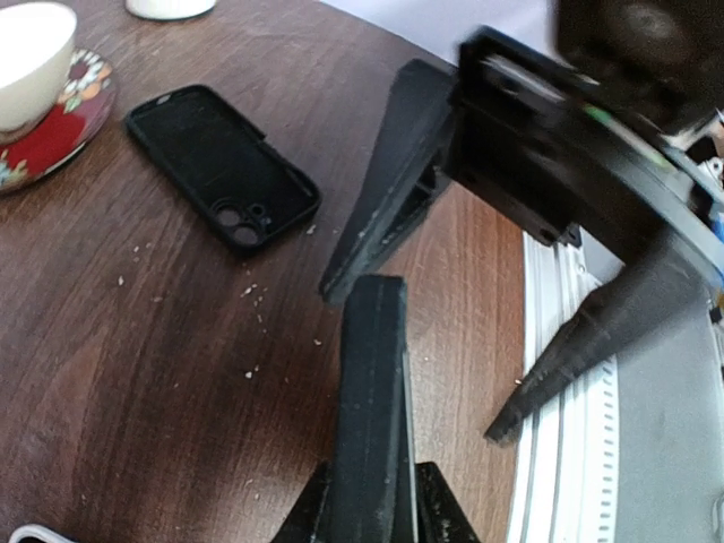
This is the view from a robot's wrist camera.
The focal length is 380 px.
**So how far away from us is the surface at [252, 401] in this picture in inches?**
Around 7.3 inches.

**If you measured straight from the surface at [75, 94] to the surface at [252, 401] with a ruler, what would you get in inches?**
Around 10.4 inches.

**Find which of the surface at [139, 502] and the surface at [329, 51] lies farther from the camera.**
The surface at [329, 51].

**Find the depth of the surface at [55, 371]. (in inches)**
Around 5.8 inches.

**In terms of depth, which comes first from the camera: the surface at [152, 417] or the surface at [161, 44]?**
The surface at [152, 417].

